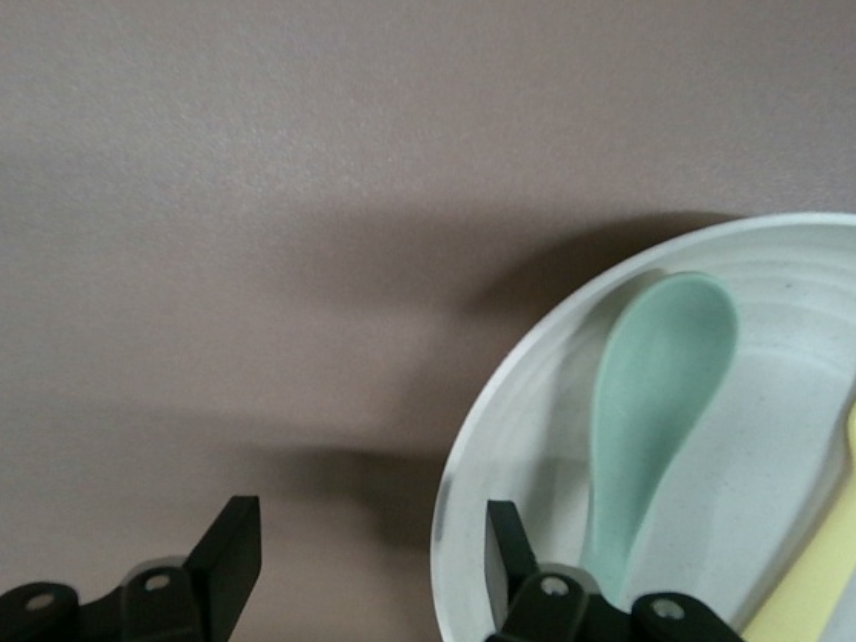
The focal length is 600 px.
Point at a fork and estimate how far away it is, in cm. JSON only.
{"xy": [850, 533], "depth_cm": 18.9}
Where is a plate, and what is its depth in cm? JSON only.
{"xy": [804, 303], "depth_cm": 18.1}
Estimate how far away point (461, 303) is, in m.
0.18
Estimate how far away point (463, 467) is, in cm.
17.7
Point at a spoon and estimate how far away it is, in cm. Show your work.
Pixel: (658, 395)
Edges: (589, 519), (705, 277)
Size in the image = √((705 - 589)² + (519 - 277)²) = 268 px
True size ≈ 8.1 cm
Depth = focal length × true size / size in the image = 600 × 8.1 / 268 = 18.1 cm
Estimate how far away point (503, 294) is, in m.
0.18
